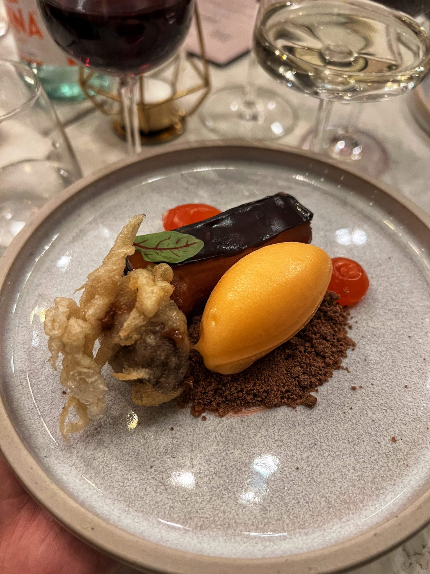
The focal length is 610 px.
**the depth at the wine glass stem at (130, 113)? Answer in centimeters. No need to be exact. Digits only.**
39

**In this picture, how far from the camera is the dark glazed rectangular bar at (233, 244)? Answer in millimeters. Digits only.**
298

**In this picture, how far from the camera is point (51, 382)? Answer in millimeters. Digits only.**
279

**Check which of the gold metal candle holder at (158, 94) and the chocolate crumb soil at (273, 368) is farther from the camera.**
gold metal candle holder

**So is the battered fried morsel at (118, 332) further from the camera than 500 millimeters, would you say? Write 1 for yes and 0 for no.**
0

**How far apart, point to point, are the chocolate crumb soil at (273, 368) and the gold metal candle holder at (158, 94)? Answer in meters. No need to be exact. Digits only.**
0.25

